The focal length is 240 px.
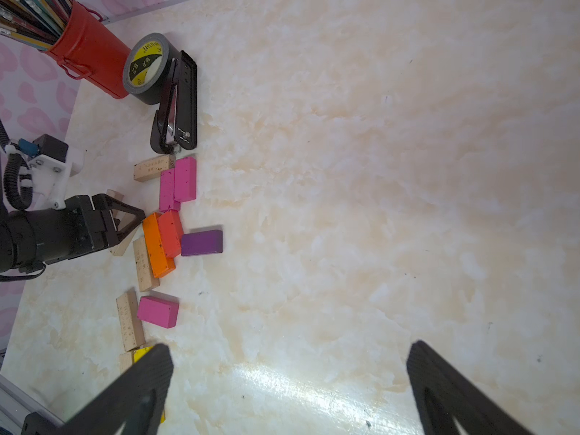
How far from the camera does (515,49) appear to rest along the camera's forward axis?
0.254m

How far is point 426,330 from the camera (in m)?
0.238

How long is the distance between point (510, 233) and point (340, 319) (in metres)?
0.178

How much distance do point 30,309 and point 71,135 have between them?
332 mm

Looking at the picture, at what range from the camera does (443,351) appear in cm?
23.1

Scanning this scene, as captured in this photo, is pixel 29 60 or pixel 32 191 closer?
pixel 32 191

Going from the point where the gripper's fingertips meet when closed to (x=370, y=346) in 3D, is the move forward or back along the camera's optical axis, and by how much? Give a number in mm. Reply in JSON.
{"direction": "forward", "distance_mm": 157}

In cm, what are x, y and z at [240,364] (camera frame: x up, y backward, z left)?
(-16.7, -29.6, 6.1)

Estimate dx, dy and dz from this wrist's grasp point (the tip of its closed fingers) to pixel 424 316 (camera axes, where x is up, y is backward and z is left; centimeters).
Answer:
(-3.9, -14.6, -13.2)

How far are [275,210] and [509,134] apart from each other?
25.4 cm

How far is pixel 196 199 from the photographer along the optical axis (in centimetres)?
36.2

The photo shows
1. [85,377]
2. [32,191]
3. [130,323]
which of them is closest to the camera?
[32,191]

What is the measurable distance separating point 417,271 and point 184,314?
0.979 ft

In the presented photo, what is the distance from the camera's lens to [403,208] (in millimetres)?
264

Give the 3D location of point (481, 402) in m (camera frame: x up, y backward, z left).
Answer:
(-0.046, -0.066, -0.051)

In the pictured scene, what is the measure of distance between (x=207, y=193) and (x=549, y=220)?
37.9 cm

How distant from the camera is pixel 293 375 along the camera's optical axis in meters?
0.273

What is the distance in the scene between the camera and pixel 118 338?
369 mm

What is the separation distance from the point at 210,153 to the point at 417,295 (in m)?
0.321

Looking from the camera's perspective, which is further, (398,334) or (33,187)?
(33,187)

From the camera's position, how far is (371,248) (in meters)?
0.268

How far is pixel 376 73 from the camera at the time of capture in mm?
300

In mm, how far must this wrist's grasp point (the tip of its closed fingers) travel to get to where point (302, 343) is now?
199

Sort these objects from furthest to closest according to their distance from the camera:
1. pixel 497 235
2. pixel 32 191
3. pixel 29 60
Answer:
pixel 29 60 > pixel 32 191 > pixel 497 235

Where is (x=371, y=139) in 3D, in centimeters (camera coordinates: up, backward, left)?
(8.6, -28.8, -9.5)

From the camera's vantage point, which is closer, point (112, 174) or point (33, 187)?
point (33, 187)

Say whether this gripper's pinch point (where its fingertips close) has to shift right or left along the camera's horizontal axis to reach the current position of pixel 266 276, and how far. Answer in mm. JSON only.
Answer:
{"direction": "left", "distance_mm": 28}
